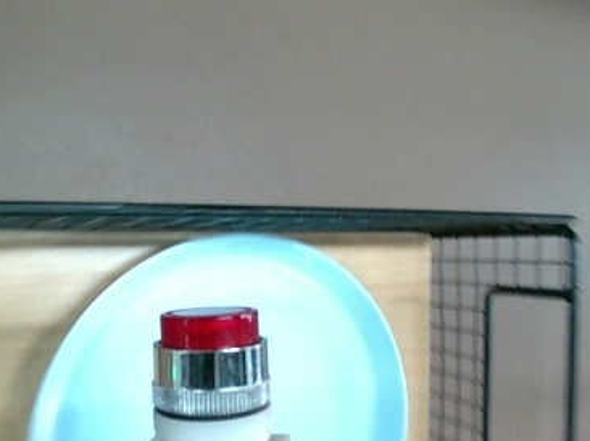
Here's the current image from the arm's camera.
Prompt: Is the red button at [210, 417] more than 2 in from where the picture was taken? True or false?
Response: true

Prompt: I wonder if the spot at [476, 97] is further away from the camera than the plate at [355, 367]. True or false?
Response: true

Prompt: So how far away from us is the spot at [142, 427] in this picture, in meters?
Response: Depth: 0.299 m.

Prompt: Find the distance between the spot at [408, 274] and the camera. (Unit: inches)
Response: It's roughly 15.4 in from the lens.

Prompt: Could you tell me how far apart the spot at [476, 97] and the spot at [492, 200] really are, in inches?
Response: Looks like 3.7 in.

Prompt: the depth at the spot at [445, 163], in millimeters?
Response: Close to 567 mm.

